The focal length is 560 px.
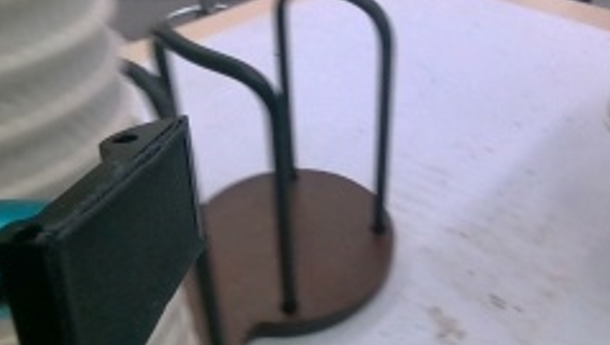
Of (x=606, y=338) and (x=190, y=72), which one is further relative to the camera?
(x=190, y=72)

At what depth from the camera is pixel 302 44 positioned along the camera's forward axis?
0.493 metres

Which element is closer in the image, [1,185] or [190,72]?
[1,185]

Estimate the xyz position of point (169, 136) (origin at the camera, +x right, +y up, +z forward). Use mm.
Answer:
(-21, 6, 93)

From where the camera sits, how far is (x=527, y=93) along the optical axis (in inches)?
16.45

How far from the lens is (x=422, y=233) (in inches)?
11.90

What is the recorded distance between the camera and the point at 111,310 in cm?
7.8

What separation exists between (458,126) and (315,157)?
10.7 cm

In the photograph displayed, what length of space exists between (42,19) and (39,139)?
27 millimetres

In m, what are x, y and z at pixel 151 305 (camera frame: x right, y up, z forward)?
(-0.022, -0.020, 0.088)

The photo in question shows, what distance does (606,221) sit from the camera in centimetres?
30.2

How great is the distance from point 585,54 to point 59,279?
50.7cm

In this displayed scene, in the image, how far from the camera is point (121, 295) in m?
0.080

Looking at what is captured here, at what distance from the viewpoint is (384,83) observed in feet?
0.783

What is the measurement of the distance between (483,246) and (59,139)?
22.2 centimetres

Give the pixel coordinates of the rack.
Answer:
[294,251]

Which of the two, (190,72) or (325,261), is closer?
(325,261)

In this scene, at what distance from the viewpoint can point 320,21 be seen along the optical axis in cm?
53.5
